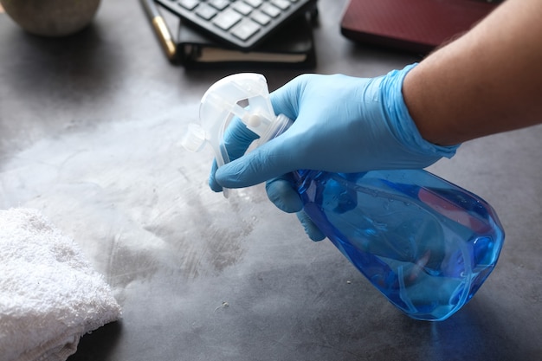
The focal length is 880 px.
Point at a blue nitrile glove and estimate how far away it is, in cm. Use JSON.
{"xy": [329, 137], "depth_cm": 61.5}
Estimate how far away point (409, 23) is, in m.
0.888
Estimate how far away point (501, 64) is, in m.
0.563
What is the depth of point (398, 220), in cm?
63.4
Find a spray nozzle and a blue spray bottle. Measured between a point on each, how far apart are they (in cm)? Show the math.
Spray nozzle: at (229, 106), depth: about 61.8 cm
Blue spray bottle: at (376, 211), depth: about 63.5 cm
Gap across the image: about 12.8 cm
Depth gap = 63.5 - 61.8 = 1.7 cm
Straight-line distance = sqrt(gap across the image^2 + depth gap^2) = sqrt(12.8^2 + 1.7^2) = 12.9 cm
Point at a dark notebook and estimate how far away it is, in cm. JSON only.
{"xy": [262, 55], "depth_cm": 85.6}
